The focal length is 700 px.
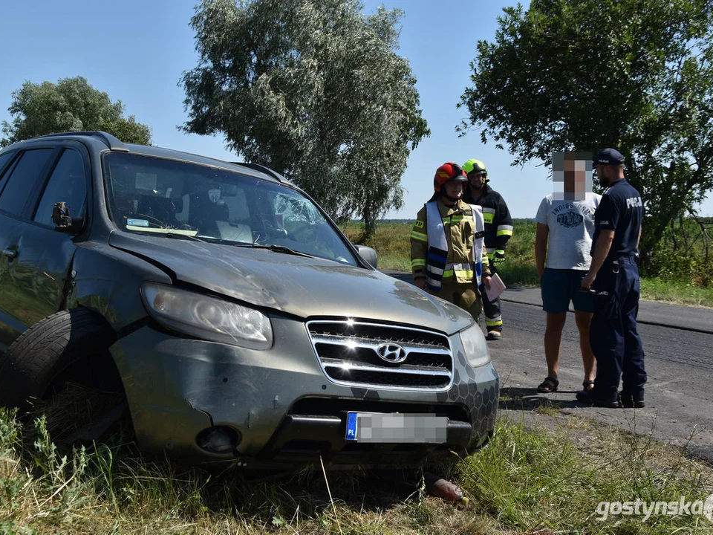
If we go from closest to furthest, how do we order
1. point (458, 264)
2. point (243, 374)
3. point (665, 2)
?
point (243, 374) < point (458, 264) < point (665, 2)

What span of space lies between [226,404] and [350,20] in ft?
105

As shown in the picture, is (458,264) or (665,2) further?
(665,2)

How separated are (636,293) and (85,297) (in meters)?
4.35

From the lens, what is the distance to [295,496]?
3287 mm

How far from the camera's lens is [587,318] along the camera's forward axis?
6195 millimetres

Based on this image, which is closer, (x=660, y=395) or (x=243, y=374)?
(x=243, y=374)

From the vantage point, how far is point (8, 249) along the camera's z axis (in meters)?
4.25

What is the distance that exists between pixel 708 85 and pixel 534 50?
4642 millimetres

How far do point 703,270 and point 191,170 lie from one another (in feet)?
64.3

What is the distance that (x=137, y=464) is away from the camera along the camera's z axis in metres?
3.01

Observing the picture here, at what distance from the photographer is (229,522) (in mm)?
2978

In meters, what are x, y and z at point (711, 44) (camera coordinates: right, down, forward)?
(9.50, -5.97, 18.91)

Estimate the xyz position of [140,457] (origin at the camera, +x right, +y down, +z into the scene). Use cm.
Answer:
(-93, 82, 302)

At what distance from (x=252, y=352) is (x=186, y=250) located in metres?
0.88

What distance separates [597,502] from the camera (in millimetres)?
3410

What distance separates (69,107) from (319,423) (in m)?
67.3

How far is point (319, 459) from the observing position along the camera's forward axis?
118 inches

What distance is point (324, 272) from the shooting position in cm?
371

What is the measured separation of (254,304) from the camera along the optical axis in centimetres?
301

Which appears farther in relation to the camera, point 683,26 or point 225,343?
point 683,26

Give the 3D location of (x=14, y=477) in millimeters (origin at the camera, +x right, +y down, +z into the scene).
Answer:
(-1447, 888, 2943)

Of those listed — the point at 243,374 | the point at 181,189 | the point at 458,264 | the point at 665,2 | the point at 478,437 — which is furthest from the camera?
the point at 665,2
